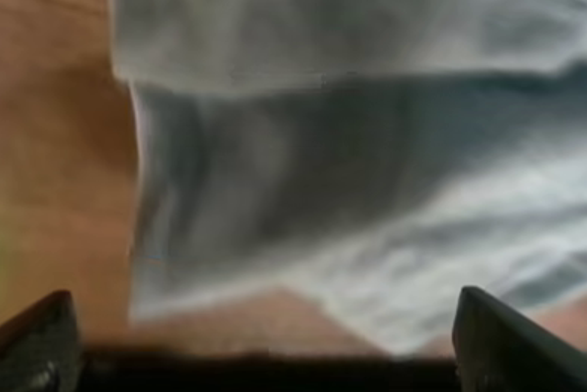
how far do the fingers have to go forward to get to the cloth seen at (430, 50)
~2.2 cm.
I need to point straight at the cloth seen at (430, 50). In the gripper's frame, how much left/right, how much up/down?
Right: 3.2 cm, up: 4.7 cm.
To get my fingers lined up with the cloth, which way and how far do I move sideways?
Right: 3.2 cm.
